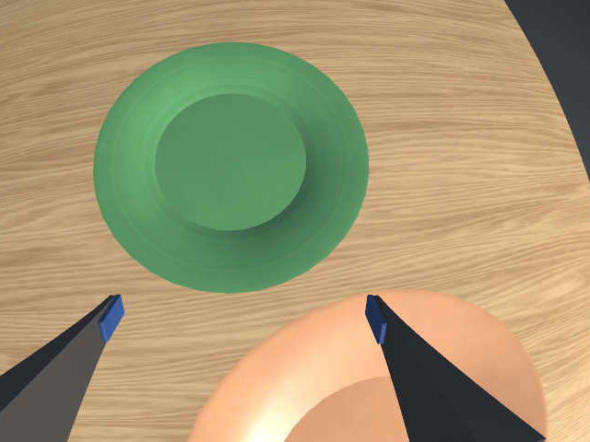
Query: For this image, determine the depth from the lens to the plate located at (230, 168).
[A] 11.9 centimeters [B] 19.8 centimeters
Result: [B] 19.8 centimeters
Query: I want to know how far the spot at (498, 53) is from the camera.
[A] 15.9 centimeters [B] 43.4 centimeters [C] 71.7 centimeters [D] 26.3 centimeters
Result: [D] 26.3 centimeters
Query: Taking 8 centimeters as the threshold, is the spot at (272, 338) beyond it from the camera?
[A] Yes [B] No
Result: [A] Yes
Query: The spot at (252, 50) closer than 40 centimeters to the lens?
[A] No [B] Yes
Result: [B] Yes
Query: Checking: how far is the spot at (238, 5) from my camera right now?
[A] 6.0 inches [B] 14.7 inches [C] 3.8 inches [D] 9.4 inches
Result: [D] 9.4 inches
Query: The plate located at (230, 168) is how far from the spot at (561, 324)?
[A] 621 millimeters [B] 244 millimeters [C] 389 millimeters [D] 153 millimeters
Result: [B] 244 millimeters
